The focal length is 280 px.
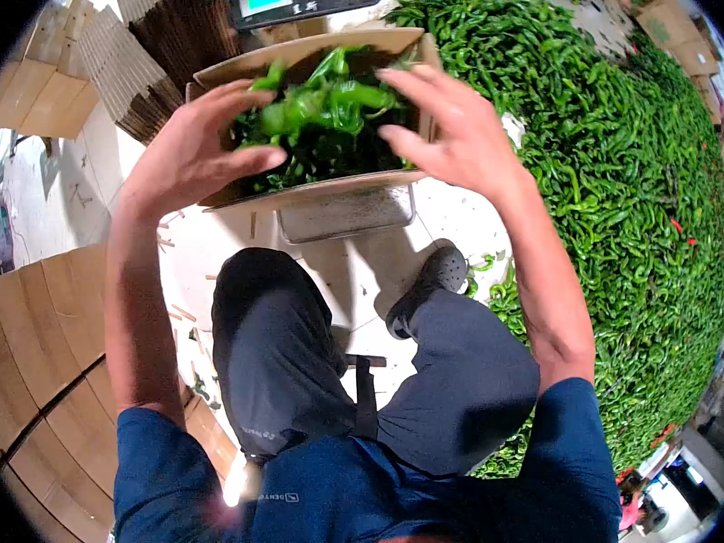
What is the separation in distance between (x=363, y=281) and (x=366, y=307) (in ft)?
0.223

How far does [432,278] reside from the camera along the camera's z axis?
0.647 m

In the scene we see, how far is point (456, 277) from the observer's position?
65.4 cm

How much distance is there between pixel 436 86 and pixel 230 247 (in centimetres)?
62.8

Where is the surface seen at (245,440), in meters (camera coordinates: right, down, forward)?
(-0.173, 0.246, 0.325)

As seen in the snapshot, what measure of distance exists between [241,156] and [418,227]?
0.537 m

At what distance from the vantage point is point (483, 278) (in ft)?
2.316

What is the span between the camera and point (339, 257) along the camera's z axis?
2.217 feet

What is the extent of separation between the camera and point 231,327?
0.282 meters

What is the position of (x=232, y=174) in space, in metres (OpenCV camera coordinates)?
(-0.103, -0.077, 0.192)

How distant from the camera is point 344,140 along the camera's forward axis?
0.386 meters

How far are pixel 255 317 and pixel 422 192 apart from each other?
51.7 centimetres

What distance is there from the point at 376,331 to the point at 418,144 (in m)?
0.579

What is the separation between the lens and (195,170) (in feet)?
0.540

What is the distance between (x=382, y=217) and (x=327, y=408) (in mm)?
388

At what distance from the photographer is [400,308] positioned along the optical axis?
2.200ft

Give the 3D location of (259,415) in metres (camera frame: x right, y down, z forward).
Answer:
(-0.129, 0.177, 0.294)

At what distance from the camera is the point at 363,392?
1.454 feet
